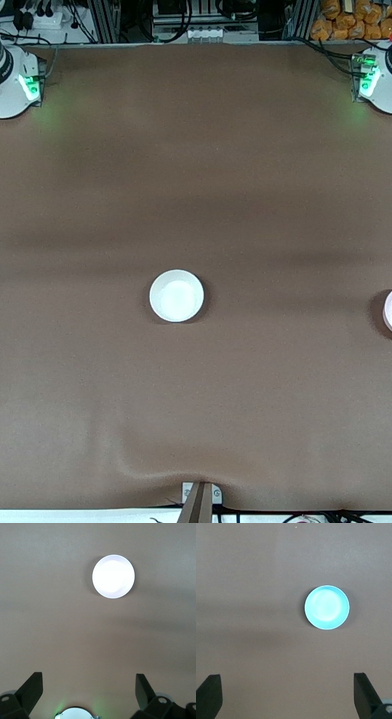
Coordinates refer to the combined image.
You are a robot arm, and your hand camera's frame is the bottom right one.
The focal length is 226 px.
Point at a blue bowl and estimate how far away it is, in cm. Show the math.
Location: (327, 607)
Edge pixels: (304, 607), (349, 607)
Size in the image = 349 − 304 = 45 px
True size ≈ 12.5 cm
Distance = focal length × true size / size in the image = 226 × 12.5 / 45 = 62.8 cm
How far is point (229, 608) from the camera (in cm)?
65.3
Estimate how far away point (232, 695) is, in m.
0.673
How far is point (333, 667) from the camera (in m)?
0.666
